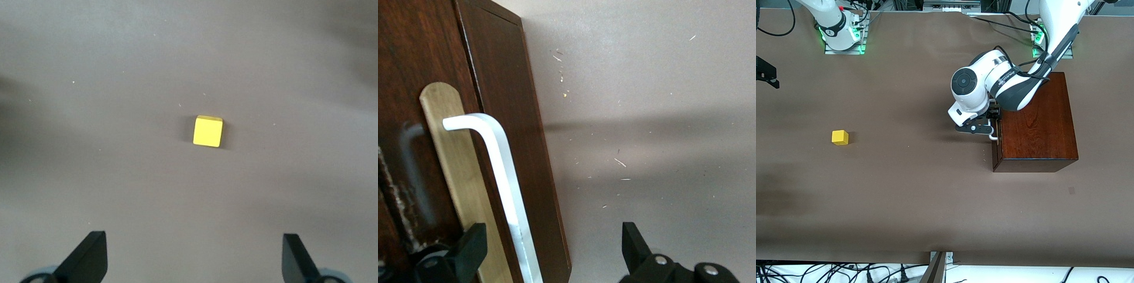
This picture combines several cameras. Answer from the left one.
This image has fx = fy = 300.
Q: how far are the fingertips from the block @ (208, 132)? 40.0 cm
